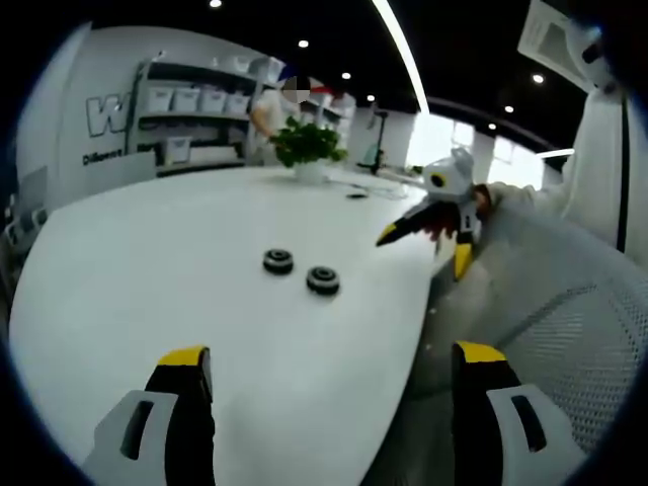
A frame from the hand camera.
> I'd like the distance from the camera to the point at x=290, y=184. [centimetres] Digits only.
86.8
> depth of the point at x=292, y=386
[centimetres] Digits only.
14.6
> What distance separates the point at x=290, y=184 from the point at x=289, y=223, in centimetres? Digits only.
46.4
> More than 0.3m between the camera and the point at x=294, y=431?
No.
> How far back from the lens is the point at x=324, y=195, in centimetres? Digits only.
76.2
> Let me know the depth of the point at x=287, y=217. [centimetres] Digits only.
49.7
